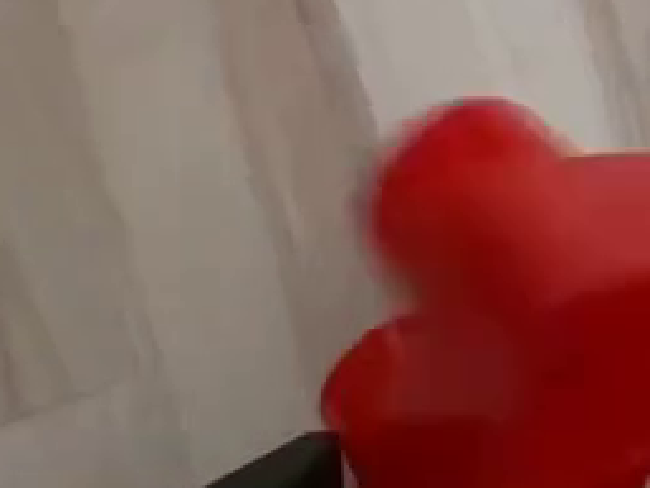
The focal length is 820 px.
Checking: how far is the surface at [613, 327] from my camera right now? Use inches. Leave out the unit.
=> 3
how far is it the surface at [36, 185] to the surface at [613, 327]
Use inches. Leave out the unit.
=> 4
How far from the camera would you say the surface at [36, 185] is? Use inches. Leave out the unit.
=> 6
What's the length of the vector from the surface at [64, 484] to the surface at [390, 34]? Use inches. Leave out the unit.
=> 4
